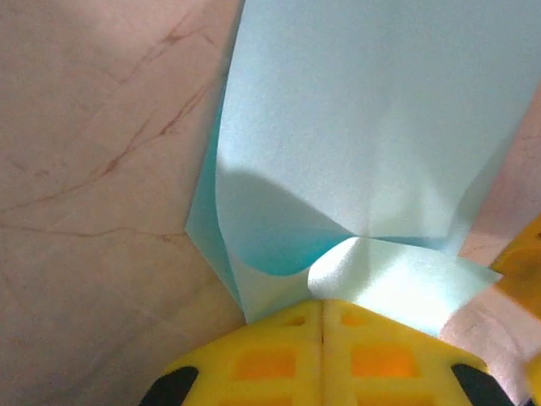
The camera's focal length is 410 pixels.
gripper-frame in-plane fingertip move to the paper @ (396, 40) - 1.5 centimetres right; 6.0 centimetres up
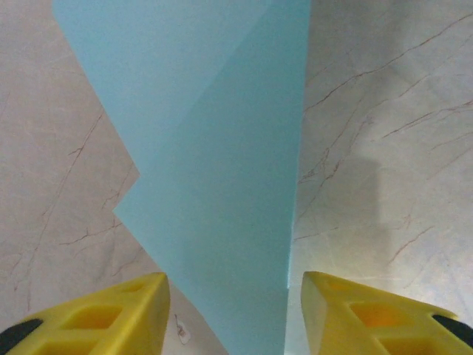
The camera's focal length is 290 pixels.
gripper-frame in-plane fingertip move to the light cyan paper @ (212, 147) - 0.9 centimetres left; 3.3 centimetres up
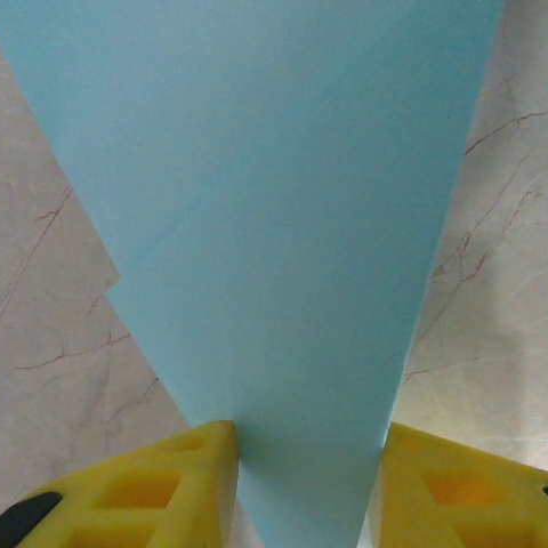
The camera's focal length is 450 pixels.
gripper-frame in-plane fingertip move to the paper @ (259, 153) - 0.9 centimetres left; 5.2 centimetres up
